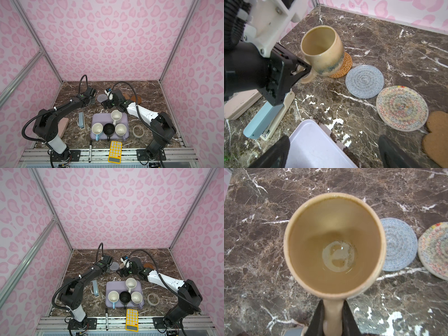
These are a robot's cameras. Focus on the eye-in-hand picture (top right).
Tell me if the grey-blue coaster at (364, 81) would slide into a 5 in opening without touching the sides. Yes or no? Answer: Yes
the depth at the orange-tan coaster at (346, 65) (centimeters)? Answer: 32.3
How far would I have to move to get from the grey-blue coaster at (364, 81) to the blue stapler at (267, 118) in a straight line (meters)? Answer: 0.291
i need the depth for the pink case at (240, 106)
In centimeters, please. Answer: 33.9
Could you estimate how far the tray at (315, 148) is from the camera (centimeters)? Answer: 24.5
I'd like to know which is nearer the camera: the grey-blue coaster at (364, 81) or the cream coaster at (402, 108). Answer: cream coaster
